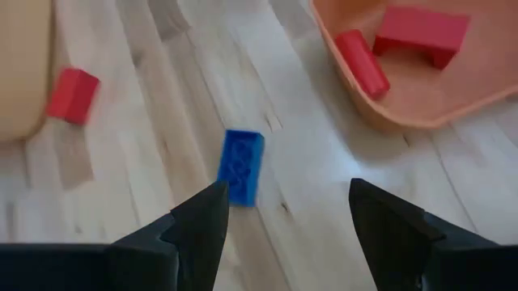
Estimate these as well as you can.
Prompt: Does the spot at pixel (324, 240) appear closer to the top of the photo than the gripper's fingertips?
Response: no

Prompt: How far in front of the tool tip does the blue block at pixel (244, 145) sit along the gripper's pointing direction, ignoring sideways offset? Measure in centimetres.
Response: 12.5 centimetres

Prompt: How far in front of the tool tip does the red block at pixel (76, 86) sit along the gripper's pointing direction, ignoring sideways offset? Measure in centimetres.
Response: 20.9 centimetres

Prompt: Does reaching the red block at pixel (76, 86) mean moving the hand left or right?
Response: left

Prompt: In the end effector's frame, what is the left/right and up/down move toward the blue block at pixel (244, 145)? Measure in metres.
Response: left by 0.027 metres, down by 0.025 metres

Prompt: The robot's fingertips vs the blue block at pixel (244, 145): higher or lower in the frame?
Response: lower

